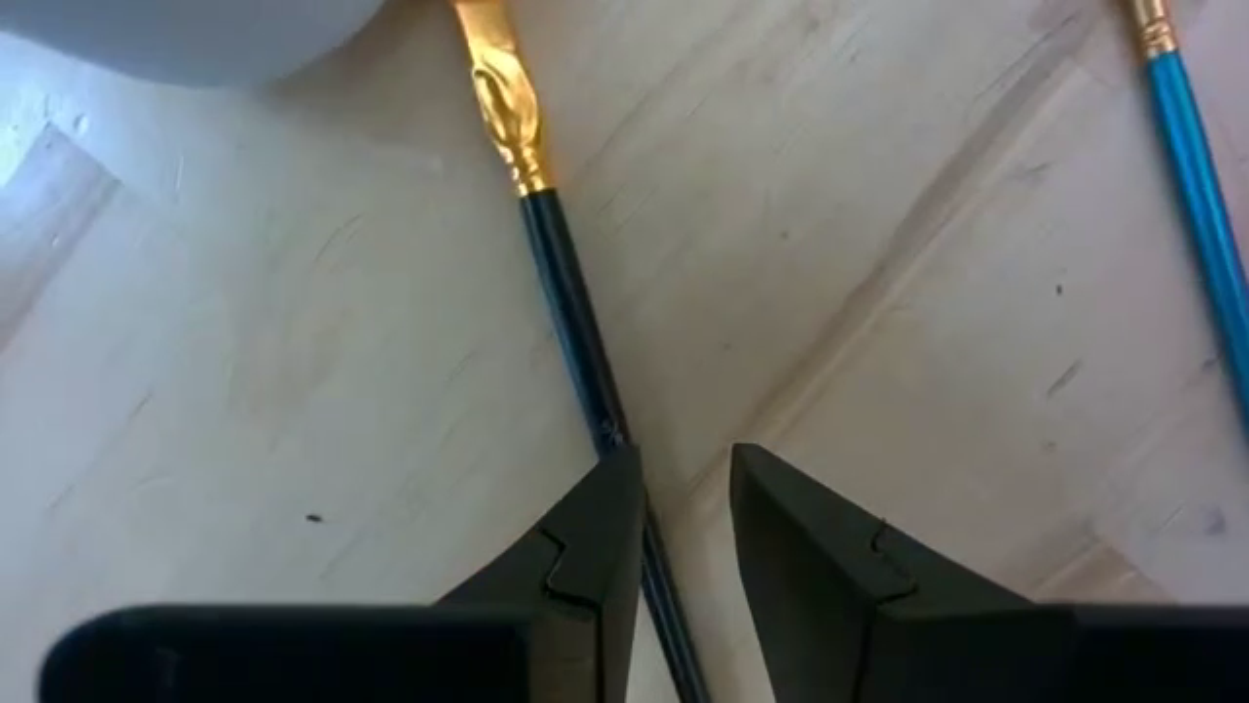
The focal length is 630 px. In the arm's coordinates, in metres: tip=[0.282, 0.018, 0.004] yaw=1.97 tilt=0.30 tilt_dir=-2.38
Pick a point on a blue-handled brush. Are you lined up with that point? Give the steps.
Blue-handled brush: at (1181, 137)
Spot straight below the gripper: (690, 447)
Gap right in the picture ≈ 0.087 m
Gap up in the picture ≈ 0.057 m
Picture right, in the arm's axes = (cos(yaw), sin(yaw)) = (cos(1.97), sin(1.97)) = (-0.389, 0.921)
Picture up, in the arm's axes = (-sin(yaw), cos(yaw)) = (-0.921, -0.389)
Move = gap right · picture right + gap up · picture up = 0.087 · (-0.389, 0.921) + 0.057 · (-0.921, -0.389) = (-0.086, 0.058) m
New position = tip + move = (0.282, 0.018) + (-0.086, 0.058) = (0.196, 0.076) m
Length of the move = √((-0.086)² + 0.058²) = 0.104 m
Lined up (within 0.02 m)? 0.104 ≥ 0.02, so no
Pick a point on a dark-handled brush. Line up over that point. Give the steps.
Dark-handled brush: at (568, 293)
Spot straight below the gripper: (690, 447)
Gap right in the picture ≈ -0.024 m
Gap up in the picture ≈ 0.031 m
Picture right, in the arm's axes = (cos(yaw), sin(yaw)) = (cos(1.97), sin(1.97)) = (-0.389, 0.921)
Picture up, in the arm's axes = (-sin(yaw), cos(yaw)) = (-0.921, -0.389)
Move = gap right · picture right + gap up · picture up = -0.024 · (-0.389, 0.921) + 0.031 · (-0.921, -0.389) = (-0.019, -0.034) m
New position = tip + move = (0.282, 0.018) + (-0.019, -0.034) = (0.263, -0.016) m
Length of the move = √((-0.019)² + (-0.034)²) = 0.039 m
Lined up before the move (within 0.02 m)? 0.039 ≥ 0.02, so no
